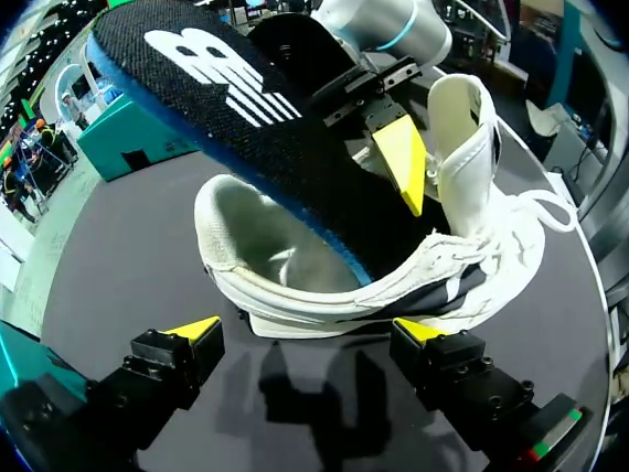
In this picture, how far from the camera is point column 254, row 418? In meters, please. 0.140
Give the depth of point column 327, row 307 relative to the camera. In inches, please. 4.2
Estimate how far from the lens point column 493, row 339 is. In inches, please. 5.8
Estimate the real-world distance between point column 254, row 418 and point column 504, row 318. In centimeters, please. 23.8
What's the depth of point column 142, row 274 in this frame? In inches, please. 9.0
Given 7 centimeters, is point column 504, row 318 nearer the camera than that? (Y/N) N
